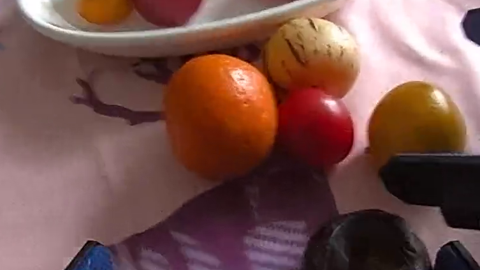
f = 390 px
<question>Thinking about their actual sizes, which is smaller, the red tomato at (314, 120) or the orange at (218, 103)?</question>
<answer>The red tomato.</answer>
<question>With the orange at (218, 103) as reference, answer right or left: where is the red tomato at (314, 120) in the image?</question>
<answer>Right.</answer>
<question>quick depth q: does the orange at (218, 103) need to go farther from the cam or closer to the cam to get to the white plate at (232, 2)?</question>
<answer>Farther.</answer>
